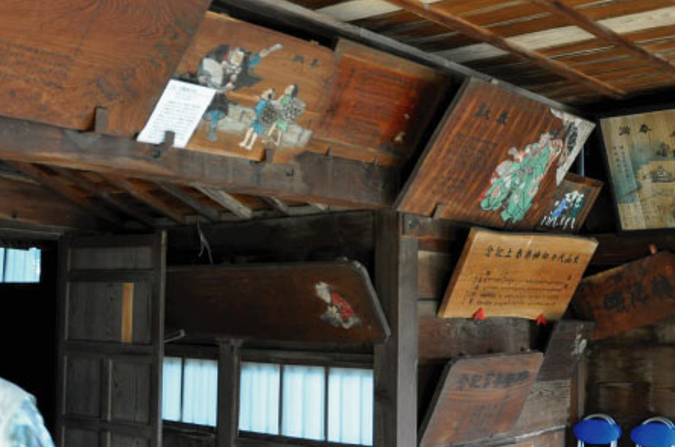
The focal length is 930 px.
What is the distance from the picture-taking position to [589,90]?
6042 mm

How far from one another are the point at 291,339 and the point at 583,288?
2.36 meters

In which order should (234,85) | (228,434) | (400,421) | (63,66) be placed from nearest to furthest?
(63,66)
(234,85)
(400,421)
(228,434)

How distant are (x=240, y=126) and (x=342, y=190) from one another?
2.88 ft

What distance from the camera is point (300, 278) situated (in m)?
5.45

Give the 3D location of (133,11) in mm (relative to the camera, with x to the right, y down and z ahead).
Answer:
(-747, -775, 3381)

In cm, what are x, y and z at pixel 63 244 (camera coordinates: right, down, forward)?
(-198, 15, 673)

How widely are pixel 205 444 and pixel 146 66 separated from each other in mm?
3491

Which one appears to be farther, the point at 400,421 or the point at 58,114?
the point at 400,421

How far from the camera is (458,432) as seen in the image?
570 cm

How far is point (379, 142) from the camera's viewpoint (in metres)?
5.06

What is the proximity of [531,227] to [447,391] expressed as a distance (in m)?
1.47

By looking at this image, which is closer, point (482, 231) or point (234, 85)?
point (234, 85)

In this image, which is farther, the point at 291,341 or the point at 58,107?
the point at 291,341

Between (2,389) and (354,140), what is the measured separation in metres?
2.23

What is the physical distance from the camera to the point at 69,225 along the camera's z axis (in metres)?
6.77

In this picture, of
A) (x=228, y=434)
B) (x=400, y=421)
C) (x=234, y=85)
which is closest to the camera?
(x=234, y=85)

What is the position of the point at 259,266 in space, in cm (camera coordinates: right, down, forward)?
(-47, 26, 564)

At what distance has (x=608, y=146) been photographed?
6.34 metres

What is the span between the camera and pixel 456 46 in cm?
507

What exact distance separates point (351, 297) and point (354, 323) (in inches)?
7.5

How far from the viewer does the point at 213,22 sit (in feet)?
12.3

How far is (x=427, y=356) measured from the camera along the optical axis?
558cm
